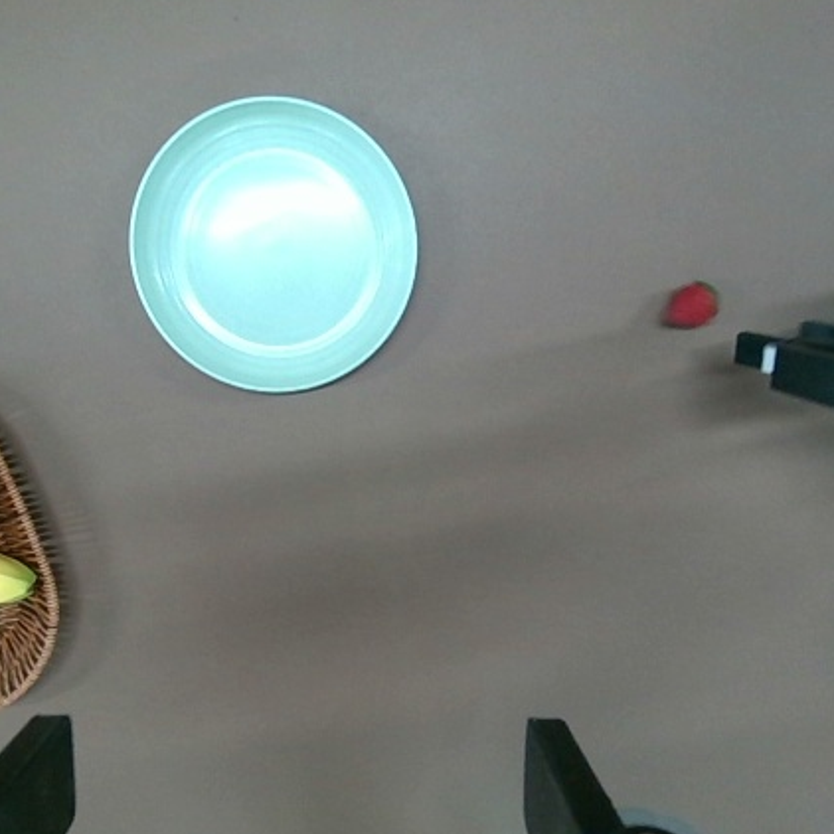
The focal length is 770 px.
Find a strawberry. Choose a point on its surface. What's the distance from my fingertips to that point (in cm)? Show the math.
Where the fingertips would meet: pixel (302, 735), depth ~ 16.4 cm
Strawberry: pixel (688, 305), depth ~ 53.7 cm
Forward = object depth - fingertip depth = 53.7 - 16.4 = 37.3 cm
Right of the fingertips ~ 24.9 cm
Down from the fingertips ~ -16.1 cm
Total distance = sqrt(forward**2 + right**2 + down**2) = sqrt(37.3**2 + 24.9**2 + (-16.1)**2) = 47.6 cm
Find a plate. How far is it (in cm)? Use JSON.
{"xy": [275, 244], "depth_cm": 54.3}
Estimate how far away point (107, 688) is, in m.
0.613
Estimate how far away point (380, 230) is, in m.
0.536
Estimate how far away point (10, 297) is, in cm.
55.2
